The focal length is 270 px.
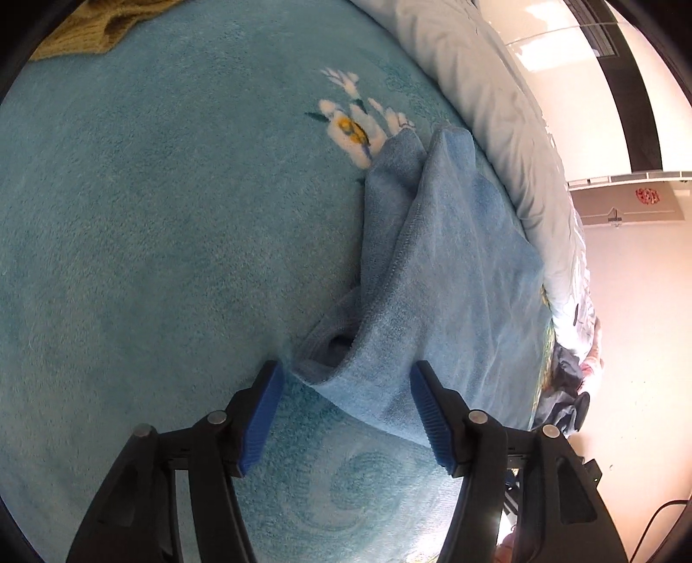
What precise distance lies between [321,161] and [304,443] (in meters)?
0.153

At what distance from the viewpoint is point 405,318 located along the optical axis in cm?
11.7

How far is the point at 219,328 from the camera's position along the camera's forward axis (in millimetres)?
102

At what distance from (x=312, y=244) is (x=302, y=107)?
3.45 inches

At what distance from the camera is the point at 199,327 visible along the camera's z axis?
0.097 meters

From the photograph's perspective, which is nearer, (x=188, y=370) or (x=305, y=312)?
(x=188, y=370)

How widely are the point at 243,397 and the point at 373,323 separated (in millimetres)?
59

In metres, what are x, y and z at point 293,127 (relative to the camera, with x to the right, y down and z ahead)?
(-0.028, -0.094, 0.124)

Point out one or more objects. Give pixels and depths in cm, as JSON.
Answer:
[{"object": "teal floral plush blanket", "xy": [152, 216], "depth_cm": 8.5}, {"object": "light-blue terry towel", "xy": [454, 268], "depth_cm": 15.1}]

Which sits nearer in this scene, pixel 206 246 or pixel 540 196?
pixel 206 246

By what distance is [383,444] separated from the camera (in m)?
0.153

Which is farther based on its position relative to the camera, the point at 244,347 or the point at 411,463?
the point at 411,463

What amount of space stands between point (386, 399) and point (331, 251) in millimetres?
79

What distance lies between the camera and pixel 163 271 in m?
0.089

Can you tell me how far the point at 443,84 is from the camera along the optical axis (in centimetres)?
21.1

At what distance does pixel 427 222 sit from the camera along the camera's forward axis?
0.434 feet

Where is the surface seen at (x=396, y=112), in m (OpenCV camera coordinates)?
(0.044, -0.151, 0.177)

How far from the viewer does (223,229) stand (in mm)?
104
